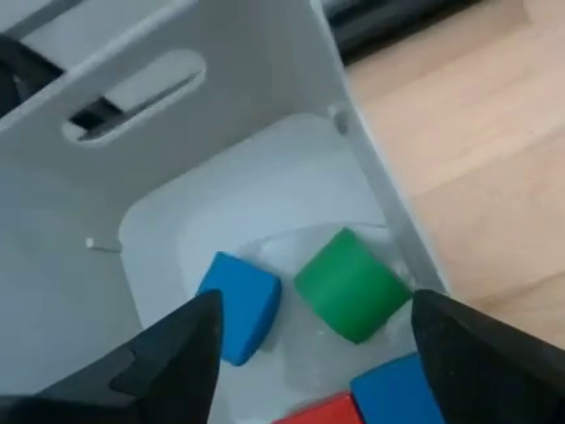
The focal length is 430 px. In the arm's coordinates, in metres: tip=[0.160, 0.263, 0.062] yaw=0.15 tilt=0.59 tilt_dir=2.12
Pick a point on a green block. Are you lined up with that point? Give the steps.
Green block: at (351, 283)
Going straight down, the gripper lands at: (336, 315)
Offset right in the picture ≈ 0.006 m
Offset up in the picture ≈ 0.011 m
Picture right, in the arm's axes = (cos(yaw), sin(yaw)) = (cos(0.15), sin(0.15)) = (0.989, 0.149)
Picture up, in the arm's axes = (-sin(yaw), cos(yaw)) = (-0.149, 0.989)
Move = offset right × picture right + offset up × picture up = 0.006 × (0.989, 0.149) + 0.011 × (-0.149, 0.989) = (0.004, 0.012) m
Target = tip + move = (0.160, 0.263) + (0.004, 0.012) = (0.164, 0.275) m
Distance to move = √(0.004² + 0.012²) = 0.013 m
Lined up (within 0.02 m)? 0.013 < 0.02, so yes
